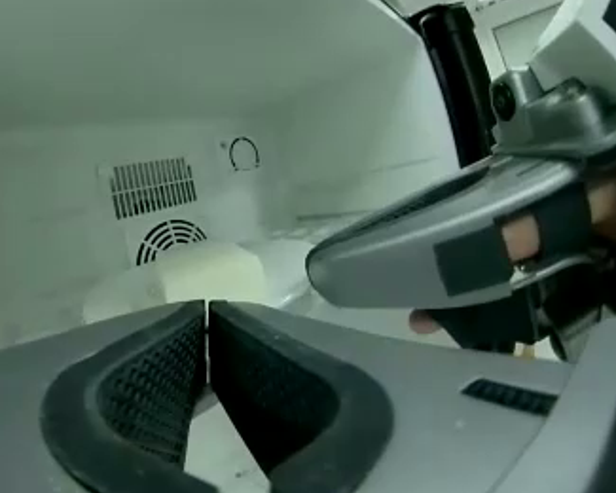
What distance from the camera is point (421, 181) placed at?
17.94 inches

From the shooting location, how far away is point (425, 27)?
376mm

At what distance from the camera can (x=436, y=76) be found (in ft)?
1.314

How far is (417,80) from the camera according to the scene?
0.400 m

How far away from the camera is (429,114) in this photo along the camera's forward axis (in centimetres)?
41.6

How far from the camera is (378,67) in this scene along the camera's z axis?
1.327 feet

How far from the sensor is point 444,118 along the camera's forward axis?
1.367 feet
